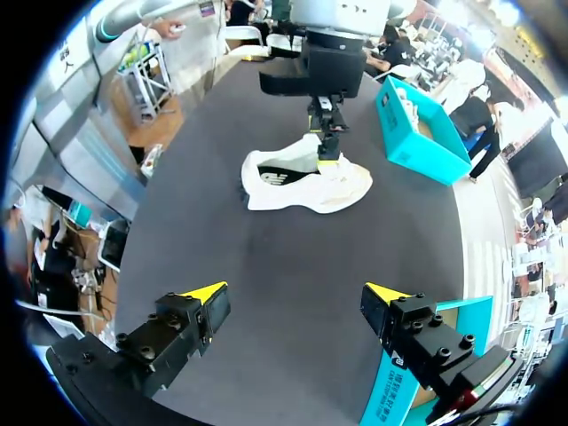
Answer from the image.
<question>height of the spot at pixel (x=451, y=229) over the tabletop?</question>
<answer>0 mm</answer>
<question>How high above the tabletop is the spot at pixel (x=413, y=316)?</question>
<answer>305 mm</answer>
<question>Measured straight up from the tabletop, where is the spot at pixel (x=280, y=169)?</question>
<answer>47 mm</answer>
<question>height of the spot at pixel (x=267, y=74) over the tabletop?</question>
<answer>275 mm</answer>
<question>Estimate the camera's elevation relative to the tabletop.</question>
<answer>369 mm</answer>
